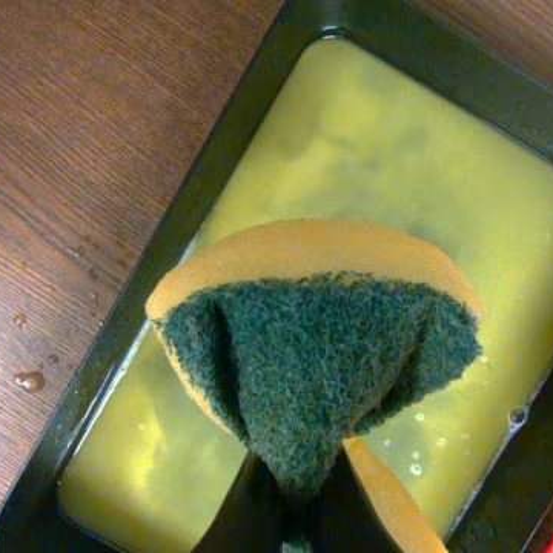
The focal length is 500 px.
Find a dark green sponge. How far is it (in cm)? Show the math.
Pixel: (312, 352)
Edges: (223, 418), (392, 280)
Apparent size = sqrt((392 - 223)**2 + (418 - 280)**2) = 218 px
Real size ~ 3.4 cm
Depth = focal length * real size / apparent size = 500 * 3.4 / 218 = 7.8 cm
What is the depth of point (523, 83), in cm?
19.7
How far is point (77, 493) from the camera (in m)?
0.23
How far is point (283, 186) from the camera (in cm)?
22.9
